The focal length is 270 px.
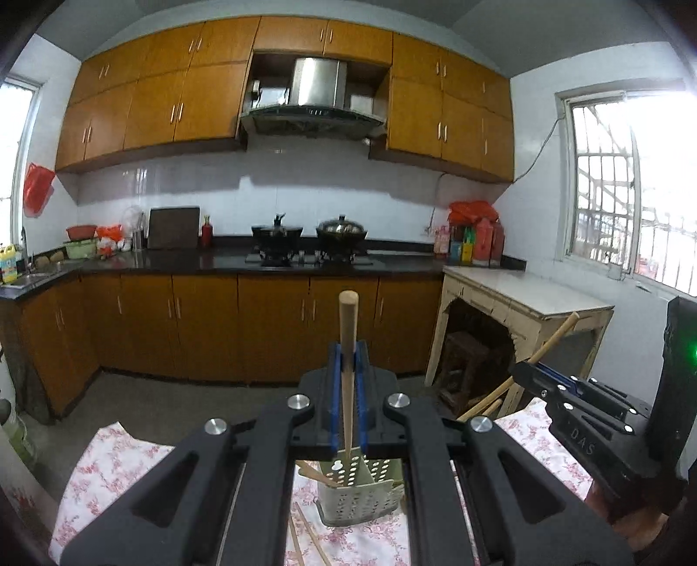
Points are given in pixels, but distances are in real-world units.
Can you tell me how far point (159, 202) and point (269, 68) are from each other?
4.105 ft

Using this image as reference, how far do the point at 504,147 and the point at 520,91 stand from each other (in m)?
0.591

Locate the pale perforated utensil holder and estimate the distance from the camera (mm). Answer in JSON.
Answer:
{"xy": [357, 492], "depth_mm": 254}

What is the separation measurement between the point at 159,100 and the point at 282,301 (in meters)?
1.532

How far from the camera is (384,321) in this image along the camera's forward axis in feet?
5.074

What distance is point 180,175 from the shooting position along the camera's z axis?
1.545 metres

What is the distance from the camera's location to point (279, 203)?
1.769 meters

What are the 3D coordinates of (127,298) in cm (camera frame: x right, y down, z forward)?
(-126.4, 7.9, 115.3)

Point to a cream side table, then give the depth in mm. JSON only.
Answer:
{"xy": [523, 296], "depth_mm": 976}

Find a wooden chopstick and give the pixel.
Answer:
(347, 331)

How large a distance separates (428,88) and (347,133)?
66.0cm

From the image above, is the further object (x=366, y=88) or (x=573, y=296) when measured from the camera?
(x=366, y=88)

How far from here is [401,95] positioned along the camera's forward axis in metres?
1.385

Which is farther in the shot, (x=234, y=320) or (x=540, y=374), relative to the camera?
(x=234, y=320)

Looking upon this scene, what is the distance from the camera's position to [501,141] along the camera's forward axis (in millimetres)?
1610

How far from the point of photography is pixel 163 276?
1185mm

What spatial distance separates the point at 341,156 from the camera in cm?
177.5

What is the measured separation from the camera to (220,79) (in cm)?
111.7

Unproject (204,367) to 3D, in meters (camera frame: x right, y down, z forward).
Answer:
(-0.860, 0.496, 1.384)

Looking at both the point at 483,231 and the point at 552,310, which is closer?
the point at 552,310
